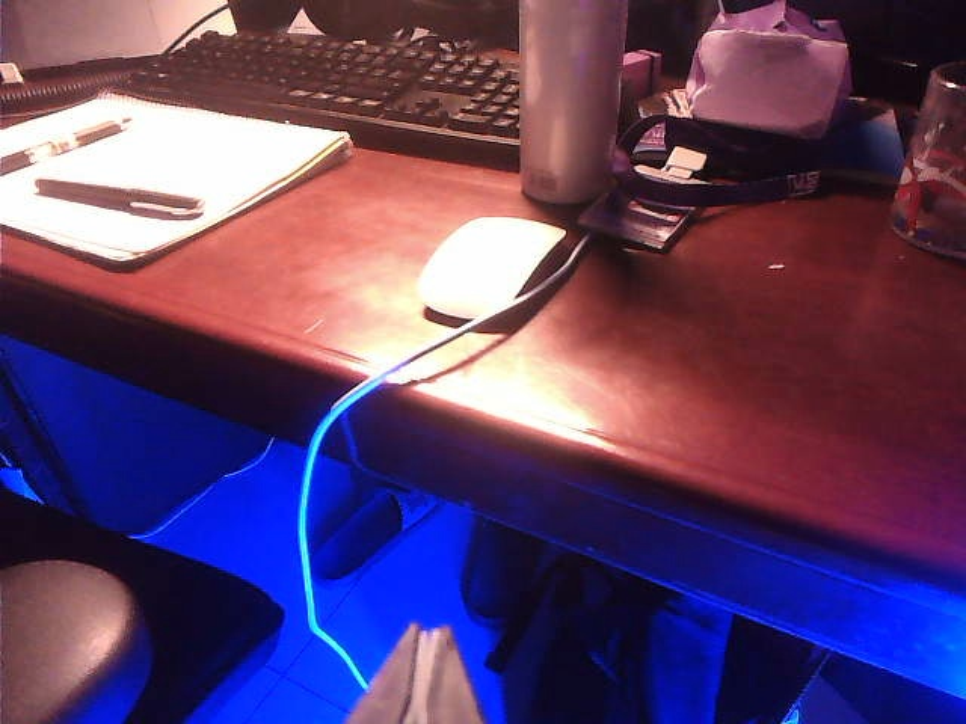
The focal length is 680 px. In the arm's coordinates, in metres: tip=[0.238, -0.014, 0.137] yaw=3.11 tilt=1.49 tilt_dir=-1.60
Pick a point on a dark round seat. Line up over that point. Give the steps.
Dark round seat: pixel (70, 641)
Going straight down, the gripper lands: below the image
Error right in the image ≈ -0.185 m
Error up in the image ≈ 0.122 m
Image right, in the arm's axes = (cos(yaw), sin(yaw)) = (cos(3.11), sin(3.11)) = (-1.000, 0.032)
Image up, in the arm's axes = (-sin(yaw), cos(yaw)) = (-0.032, -1.000)
Move = error right · image right + error up · image up = -0.185 · (-1.000, 0.032) + 0.122 · (-0.032, -1.000) = (0.181, -0.128) m
Target = tip + move = (0.238, -0.014) + (0.181, -0.128) = (0.419, -0.142) m
Distance to move = √(0.181² + (-0.128)²) = 0.222 m
Lined up already (within 0.02 m)? 0.222 ≥ 0.02, so no
